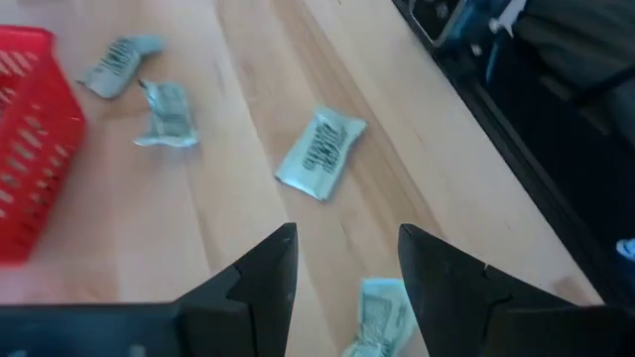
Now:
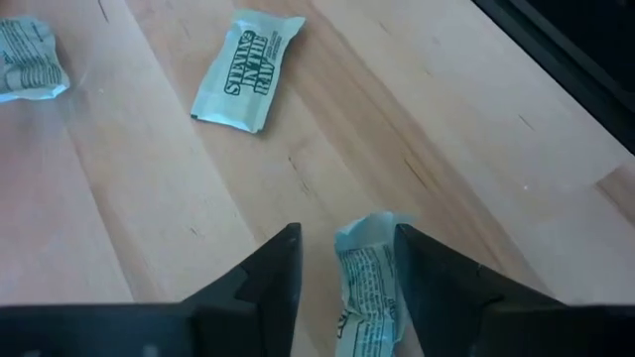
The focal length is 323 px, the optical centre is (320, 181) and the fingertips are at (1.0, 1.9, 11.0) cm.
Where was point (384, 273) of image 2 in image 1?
[391, 321]
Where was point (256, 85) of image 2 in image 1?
[325, 165]
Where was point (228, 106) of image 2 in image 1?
[303, 176]
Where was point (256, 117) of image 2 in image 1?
[322, 188]
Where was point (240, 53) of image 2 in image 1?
[317, 139]
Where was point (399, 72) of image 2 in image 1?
[426, 175]
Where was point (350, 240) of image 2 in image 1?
[378, 292]
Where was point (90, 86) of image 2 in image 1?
[207, 142]
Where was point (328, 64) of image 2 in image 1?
[377, 159]
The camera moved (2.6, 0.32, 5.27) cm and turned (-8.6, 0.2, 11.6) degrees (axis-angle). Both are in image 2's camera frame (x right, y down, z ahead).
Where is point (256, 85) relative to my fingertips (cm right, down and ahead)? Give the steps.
Same point in image 1: (325, 165)
Lens distortion: small
Corrected for the turn = (325, 165) rotated by (8.6, -0.2, -11.6) degrees = (316, 115)
Disparity in x = 316 − 256 = 60 px
Pixels from centre = 316 − 320 = -4 px
Depth = (focal length × move right − pixels from centre × move ahead) ÷ disparity = (323 × 2.6 − (-4) × 5.27) ÷ 60 = (839.8 − (-21.08)) ÷ 60 = 860.88 ÷ 60 = 14.3 cm
Right of the camera = (x − centre x) × depth ÷ focal length = (256 − 320) × 14.3 ÷ 323 = -2.8 cm
Down from the camera = (y − centre y) × depth ÷ focal length = (85 − 181) × 14.3 ÷ 323 = -4.3 cm
From the fingertips = (right, down, depth) − fingertips = (-2.8, -4.3, 14.3) − (1.0, 1.9, 11.0) = (-3.8, -6.2, 3.3) cm
Between the fingers? no
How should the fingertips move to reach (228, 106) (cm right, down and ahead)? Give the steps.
Same point in image 1: (303, 176)
Lens distortion: small
Corrected for the turn = (303, 176) rotated by (8.6, -0.2, -11.6) degrees = (296, 131)
Disparity in x = 296 − 228 = 68 px
Pixels from centre = 296 − 320 = -24 px
Depth = (focal length × move right − pixels from centre × move ahead) ÷ disparity = (323 × 2.6 − (-24) × 5.27) ÷ 68 = (839.8 − (-126.48)) ÷ 68 = 966.28 ÷ 68 = 14.2 cm
Right of the camera = (x − centre x) × depth ÷ focal length = (228 − 320) × 14.2 ÷ 323 = -4.0 cm
Down from the camera = (y − centre y) × depth ÷ focal length = (106 − 181) × 14.2 ÷ 323 = -3.3 cm
From the fingertips = (right, down, depth) − fingertips = (-4.0, -3.3, 14.2) − (1.0, 1.9, 11.0) = (-5.0, -5.2, 3.2) cm
Between the fingers? no
